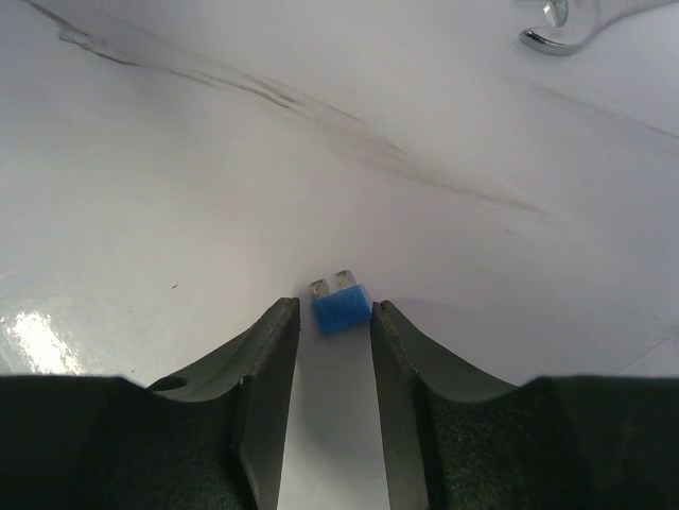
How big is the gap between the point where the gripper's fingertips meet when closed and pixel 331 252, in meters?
0.021

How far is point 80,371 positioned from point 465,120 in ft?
0.560

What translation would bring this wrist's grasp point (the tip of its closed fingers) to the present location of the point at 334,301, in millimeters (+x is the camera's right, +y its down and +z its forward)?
(3, -2, 3)

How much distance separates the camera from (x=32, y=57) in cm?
15.7

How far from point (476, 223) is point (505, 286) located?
0.086 ft

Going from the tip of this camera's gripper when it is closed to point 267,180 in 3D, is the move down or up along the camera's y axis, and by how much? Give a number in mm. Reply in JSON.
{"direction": "up", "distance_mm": 47}

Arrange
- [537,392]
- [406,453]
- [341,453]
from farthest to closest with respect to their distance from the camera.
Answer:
[341,453] > [406,453] > [537,392]

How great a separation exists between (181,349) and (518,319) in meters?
0.125

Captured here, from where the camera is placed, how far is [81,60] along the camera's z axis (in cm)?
15.8

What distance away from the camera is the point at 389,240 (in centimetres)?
15.7

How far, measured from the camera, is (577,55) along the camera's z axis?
168mm

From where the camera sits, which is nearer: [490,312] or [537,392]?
[537,392]

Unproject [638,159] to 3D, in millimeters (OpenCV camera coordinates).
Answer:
(118, -39, 165)

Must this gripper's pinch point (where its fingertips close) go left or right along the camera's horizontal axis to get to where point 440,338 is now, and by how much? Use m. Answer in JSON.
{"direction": "right", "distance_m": 0.042}

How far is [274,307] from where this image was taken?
0.130m

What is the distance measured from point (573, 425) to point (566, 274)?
144 millimetres

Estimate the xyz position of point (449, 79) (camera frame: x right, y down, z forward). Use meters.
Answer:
(0.042, -0.071, 0.164)

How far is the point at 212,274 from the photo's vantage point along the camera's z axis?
6.00 inches

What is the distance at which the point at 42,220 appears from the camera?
15.1cm

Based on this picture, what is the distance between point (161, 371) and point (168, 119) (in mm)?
93

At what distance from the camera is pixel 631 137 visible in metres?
0.166

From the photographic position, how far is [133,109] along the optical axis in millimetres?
157

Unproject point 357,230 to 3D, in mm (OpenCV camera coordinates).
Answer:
(5, -10, 157)

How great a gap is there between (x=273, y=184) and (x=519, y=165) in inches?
3.77

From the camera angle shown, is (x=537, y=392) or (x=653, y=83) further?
(x=653, y=83)

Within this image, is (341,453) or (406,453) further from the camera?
(341,453)

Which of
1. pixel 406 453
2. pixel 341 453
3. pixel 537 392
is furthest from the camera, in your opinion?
pixel 341 453
